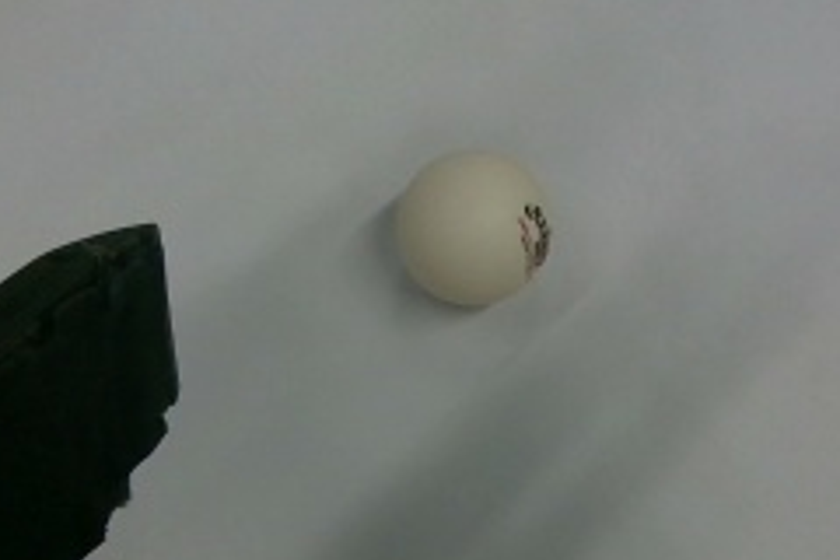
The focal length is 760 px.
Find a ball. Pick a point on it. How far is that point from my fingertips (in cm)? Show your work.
Where the fingertips would meet: at (541, 278), depth ~ 11.4 cm
Ball: at (477, 229), depth ~ 18.0 cm
Ahead = object depth - fingertip depth = 18.0 - 11.4 = 6.6 cm
Right of the fingertips ~ -0.9 cm
Down from the fingertips ~ -0.7 cm
Distance = sqrt(ahead**2 + right**2 + down**2) = sqrt(6.6**2 + (-0.9)**2 + (-0.7)**2) = 6.7 cm
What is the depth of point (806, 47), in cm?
24.2
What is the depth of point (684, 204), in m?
0.221
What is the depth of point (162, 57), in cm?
24.6
